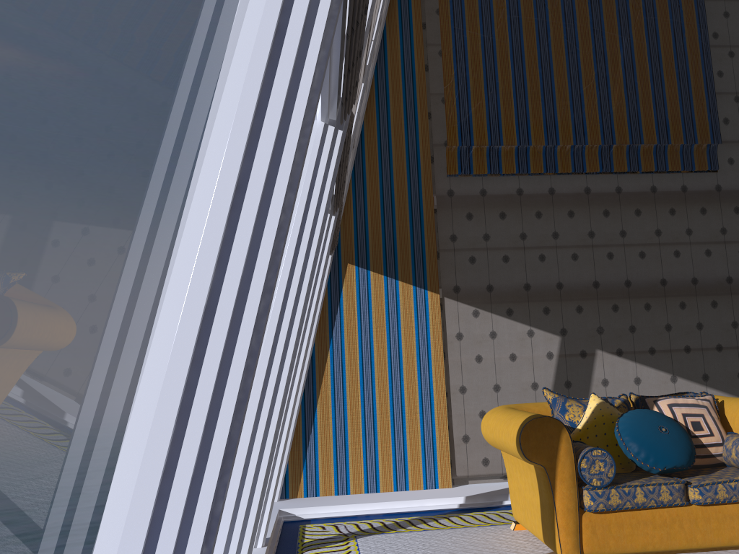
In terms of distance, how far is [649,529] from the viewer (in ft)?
11.7

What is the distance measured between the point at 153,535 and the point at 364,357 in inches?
181

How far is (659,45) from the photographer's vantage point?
6.19 metres

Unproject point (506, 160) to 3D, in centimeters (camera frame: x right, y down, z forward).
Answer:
(115, -115, 597)

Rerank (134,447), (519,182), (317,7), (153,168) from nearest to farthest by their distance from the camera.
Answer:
1. (317,7)
2. (134,447)
3. (519,182)
4. (153,168)

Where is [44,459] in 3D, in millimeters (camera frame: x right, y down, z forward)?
(-9846, 5097, 18603)

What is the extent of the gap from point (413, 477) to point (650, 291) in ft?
9.16

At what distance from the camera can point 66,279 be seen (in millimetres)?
20104

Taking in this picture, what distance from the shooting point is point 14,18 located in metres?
21.4

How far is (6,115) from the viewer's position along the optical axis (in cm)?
2057

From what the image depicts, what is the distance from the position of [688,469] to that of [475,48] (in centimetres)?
405

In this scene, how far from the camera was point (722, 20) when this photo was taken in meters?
6.47

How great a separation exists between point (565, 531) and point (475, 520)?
1266 millimetres

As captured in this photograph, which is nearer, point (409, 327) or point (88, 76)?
point (409, 327)

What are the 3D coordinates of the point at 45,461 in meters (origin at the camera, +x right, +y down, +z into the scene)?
(-9.82, 5.16, 18.59)

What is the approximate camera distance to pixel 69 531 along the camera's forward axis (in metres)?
18.1

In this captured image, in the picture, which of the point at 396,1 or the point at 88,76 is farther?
the point at 88,76

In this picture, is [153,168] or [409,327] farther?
[153,168]

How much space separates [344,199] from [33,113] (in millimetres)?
19470

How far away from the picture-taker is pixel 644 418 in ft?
12.5

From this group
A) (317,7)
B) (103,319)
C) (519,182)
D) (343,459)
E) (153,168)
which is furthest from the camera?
(153,168)

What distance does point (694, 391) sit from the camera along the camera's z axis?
590 centimetres

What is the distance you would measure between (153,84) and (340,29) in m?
22.4
